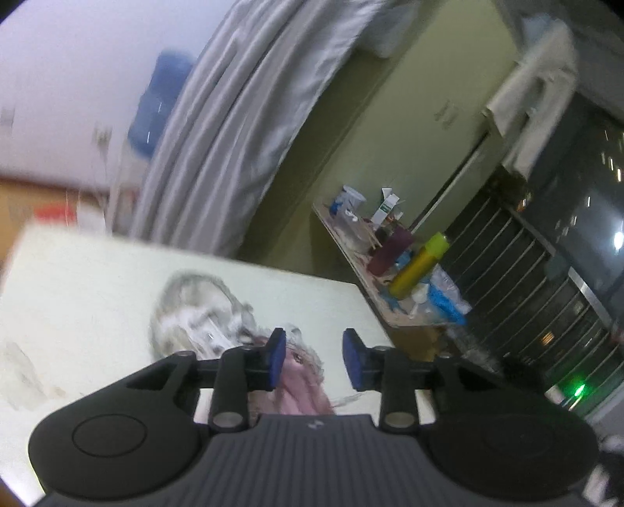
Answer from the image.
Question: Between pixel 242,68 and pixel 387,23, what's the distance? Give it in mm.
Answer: Around 559 mm, point to point.

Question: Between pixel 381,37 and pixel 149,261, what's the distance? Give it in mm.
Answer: Around 992 mm, point to point.

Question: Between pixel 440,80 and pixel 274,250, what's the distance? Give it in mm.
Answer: Around 985 mm, point to point.

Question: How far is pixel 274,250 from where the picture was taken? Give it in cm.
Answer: I'd estimate 119.8 cm.

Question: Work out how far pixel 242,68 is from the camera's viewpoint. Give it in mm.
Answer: Roughly 647 mm from the viewpoint.

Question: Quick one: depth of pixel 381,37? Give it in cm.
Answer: Estimated at 74.5 cm.

